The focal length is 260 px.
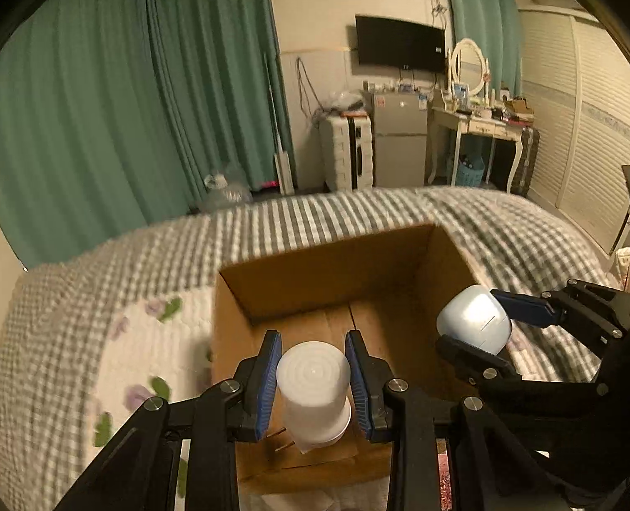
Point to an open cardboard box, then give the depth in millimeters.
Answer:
(322, 275), 252 millimeters

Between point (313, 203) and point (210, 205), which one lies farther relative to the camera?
point (210, 205)

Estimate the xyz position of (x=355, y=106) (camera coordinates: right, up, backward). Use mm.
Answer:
(257, 954, -1424)

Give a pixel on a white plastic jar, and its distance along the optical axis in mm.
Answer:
(315,394), 89 mm

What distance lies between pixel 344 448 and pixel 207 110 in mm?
2157

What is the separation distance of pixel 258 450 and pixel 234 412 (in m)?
0.162

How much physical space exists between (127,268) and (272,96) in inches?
71.48

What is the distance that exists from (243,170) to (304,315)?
6.391 ft

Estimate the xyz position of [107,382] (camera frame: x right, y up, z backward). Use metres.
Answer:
(-0.257, -0.151, -0.207)

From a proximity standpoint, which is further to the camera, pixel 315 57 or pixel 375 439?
pixel 315 57

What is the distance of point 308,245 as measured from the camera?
0.728ft

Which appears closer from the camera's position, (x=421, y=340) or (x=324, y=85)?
(x=421, y=340)

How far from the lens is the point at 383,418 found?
0.203 ft

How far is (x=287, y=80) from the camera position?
1.571 m

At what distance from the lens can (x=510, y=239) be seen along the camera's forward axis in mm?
316

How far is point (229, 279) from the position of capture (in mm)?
224

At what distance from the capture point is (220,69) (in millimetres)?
1463

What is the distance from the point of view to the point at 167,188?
1.551 metres

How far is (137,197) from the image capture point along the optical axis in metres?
1.170
